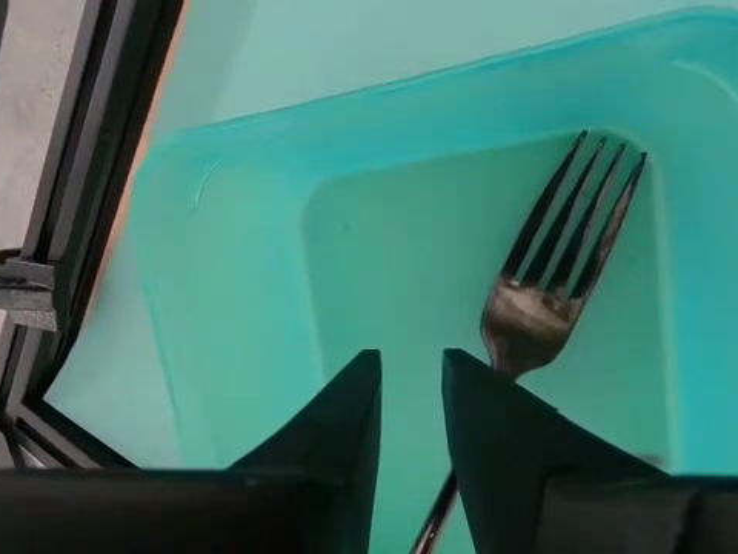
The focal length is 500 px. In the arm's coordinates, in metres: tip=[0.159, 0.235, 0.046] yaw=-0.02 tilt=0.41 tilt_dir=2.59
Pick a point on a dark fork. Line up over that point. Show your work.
Dark fork: pixel (534, 307)
Going straight down, the gripper lands at: (455, 317)
Offset right in the picture: about 0.025 m
Offset up in the picture: about 0.007 m
Picture right, in the arm's axes = (cos(yaw), sin(yaw)) = (cos(-0.02), sin(-0.02)) = (1.000, -0.020)
Picture up, in the arm's axes = (-sin(yaw), cos(yaw)) = (0.020, 1.000)
Move = offset right * picture right + offset up * picture up = 0.025 * (1.000, -0.020) + 0.007 * (0.020, 1.000) = (0.025, 0.007) m
Target = tip + move = (0.159, 0.235) + (0.025, 0.007) = (0.184, 0.242) m
Length of the move = sqrt(0.025^2 + 0.007^2) = 0.026 m
Already lined up (within 0.02 m)? 0.026 >= 0.02, so no
